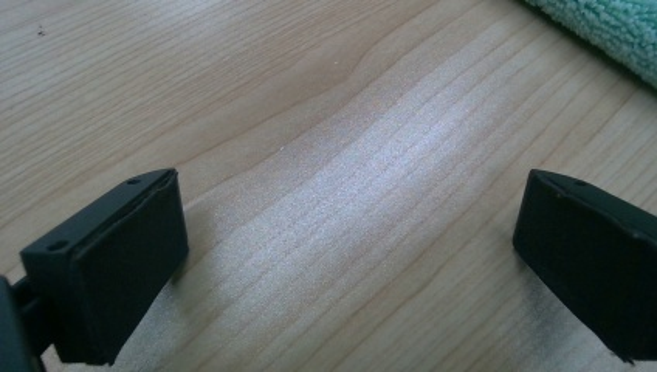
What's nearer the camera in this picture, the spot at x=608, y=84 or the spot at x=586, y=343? spot at x=586, y=343
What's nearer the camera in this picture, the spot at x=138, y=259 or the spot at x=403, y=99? spot at x=138, y=259
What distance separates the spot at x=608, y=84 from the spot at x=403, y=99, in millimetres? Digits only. 75
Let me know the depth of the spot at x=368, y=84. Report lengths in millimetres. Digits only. 118
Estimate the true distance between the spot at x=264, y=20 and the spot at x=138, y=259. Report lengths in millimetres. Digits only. 101
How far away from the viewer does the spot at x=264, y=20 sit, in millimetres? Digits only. 130
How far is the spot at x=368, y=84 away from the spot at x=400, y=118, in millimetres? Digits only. 17
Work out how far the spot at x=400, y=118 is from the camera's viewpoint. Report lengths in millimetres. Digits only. 113
